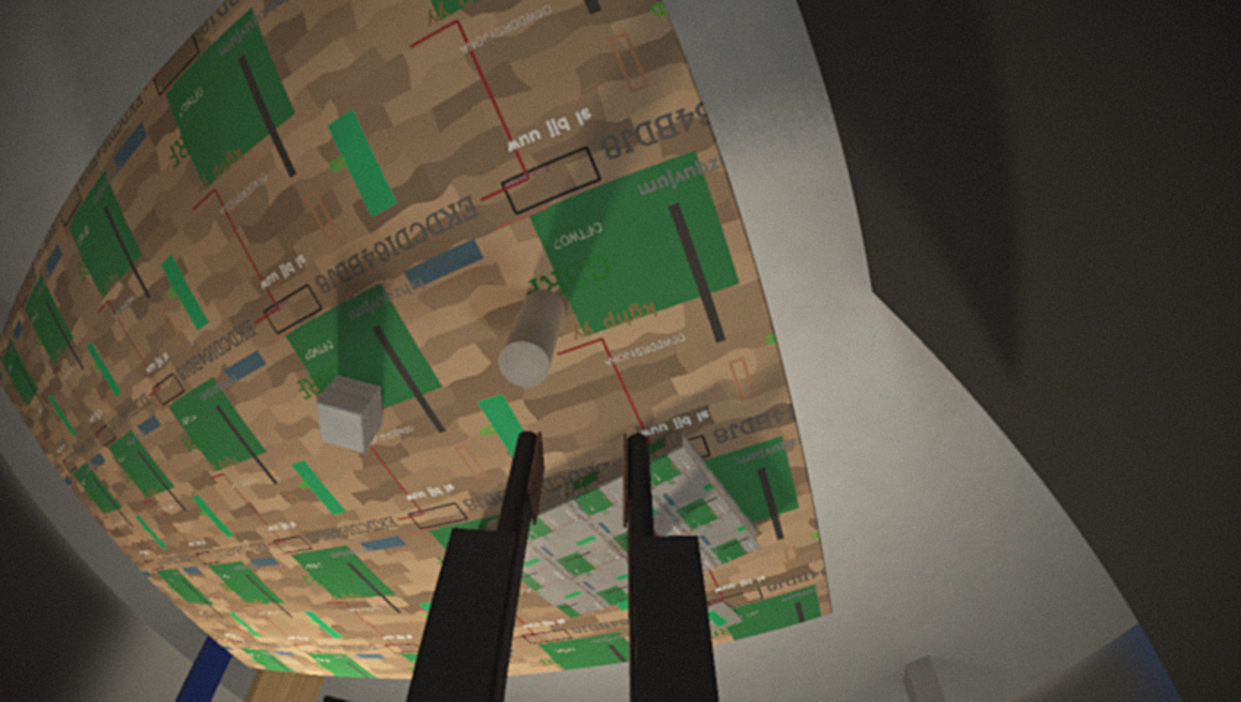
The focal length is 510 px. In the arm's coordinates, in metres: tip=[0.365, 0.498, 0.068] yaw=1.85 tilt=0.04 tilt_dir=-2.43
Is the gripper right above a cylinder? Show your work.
Cylinder: at (533, 340)
Where the gripper would land: (603, 276)
Offset right in the picture ~ -0.034 m
Offset up in the picture ~ -0.010 m
Picture right, in the arm's axes = (cos(yaw), sin(yaw)) = (cos(1.85), sin(1.85)) = (-0.276, 0.961)
Picture up, in the arm's axes = (-sin(yaw), cos(yaw)) = (-0.961, -0.276)
Move = offset right * picture right + offset up * picture up = -0.034 * (-0.276, 0.961) + (-0.010) * (-0.961, -0.276) = (0.019, -0.030) m
Goal = tip + move = (0.365, 0.498) + (0.019, -0.030) = (0.384, 0.468) m
Length of the move = sqrt(0.019**2 + (-0.030)**2) = 0.036 m
Lined up (within 0.02 m)? 0.036 >= 0.02, so no
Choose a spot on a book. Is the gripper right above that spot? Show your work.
Book: at (596, 538)
Where the gripper would land: (603, 276)
Offset right in the picture ~ -0.004 m
Offset up in the picture ~ -0.220 m
Picture right, in the arm's axes = (cos(yaw), sin(yaw)) = (cos(1.85), sin(1.85)) = (-0.276, 0.961)
Picture up, in the arm's axes = (-sin(yaw), cos(yaw)) = (-0.961, -0.276)
Move = offset right * picture right + offset up * picture up = -0.004 * (-0.276, 0.961) + (-0.220) * (-0.961, -0.276) = (0.213, 0.057) m
Goal = tip + move = (0.365, 0.498) + (0.213, 0.057) = (0.578, 0.555) m
Length of the move = sqrt(0.213**2 + 0.057**2) = 0.220 m
Lined up (within 0.02 m)? 0.220 >= 0.02, so no
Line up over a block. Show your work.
Block: at (350, 413)
Where the gripper would land: (603, 276)
Offset right in the picture ~ -0.178 m
Offset up in the picture ~ -0.088 m
Picture right, in the arm's axes = (cos(yaw), sin(yaw)) = (cos(1.85), sin(1.85)) = (-0.276, 0.961)
Picture up, in the arm's axes = (-sin(yaw), cos(yaw)) = (-0.961, -0.276)
Move = offset right * picture right + offset up * picture up = -0.178 * (-0.276, 0.961) + (-0.088) * (-0.961, -0.276) = (0.134, -0.147) m
Goal = tip + move = (0.365, 0.498) + (0.134, -0.147) = (0.499, 0.351) m
Length of the move = sqrt(0.134**2 + (-0.147)**2) = 0.199 m
Already lined up (within 0.02 m)? 0.199 >= 0.02, so no
